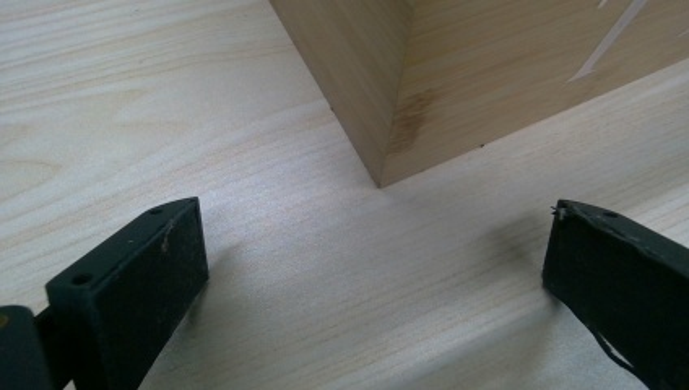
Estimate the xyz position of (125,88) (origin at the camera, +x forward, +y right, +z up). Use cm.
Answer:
(12.7, -7.9, 3.9)

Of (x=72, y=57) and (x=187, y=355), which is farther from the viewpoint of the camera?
(x=72, y=57)

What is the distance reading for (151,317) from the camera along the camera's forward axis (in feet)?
0.216

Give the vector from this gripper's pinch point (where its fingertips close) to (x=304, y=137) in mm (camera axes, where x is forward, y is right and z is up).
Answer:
(3, -23, 27)

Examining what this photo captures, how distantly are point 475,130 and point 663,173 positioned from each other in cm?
6.4

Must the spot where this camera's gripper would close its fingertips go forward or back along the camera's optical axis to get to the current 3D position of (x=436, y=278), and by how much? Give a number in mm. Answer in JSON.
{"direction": "back", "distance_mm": 18}

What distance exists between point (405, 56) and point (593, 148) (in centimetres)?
8.8

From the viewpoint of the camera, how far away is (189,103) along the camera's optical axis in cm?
12.3

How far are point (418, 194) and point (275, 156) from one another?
46mm

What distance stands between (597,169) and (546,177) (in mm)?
17

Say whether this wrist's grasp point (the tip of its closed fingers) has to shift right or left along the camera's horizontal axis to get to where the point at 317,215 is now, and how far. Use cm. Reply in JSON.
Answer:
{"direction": "left", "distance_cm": 1.7}

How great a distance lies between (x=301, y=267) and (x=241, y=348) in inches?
0.98

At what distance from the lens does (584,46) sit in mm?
88

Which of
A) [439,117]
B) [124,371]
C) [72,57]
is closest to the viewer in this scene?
[124,371]

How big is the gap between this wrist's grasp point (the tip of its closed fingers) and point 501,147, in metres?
0.047

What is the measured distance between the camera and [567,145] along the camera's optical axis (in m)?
0.115

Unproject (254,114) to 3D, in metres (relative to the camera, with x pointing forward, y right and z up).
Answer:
(0.121, -0.031, 0.028)

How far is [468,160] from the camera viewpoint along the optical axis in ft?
0.368

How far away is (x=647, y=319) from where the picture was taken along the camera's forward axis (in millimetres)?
62

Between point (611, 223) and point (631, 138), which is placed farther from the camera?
point (631, 138)

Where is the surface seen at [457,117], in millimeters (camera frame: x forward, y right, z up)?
(91, 29, 20)

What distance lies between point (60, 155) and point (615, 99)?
0.189 metres

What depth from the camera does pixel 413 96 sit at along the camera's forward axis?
2.93 inches

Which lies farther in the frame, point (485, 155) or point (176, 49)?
point (176, 49)

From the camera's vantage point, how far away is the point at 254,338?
0.088 m

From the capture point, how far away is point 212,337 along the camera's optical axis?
0.290ft

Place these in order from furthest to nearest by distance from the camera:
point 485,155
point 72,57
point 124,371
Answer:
point 72,57
point 485,155
point 124,371
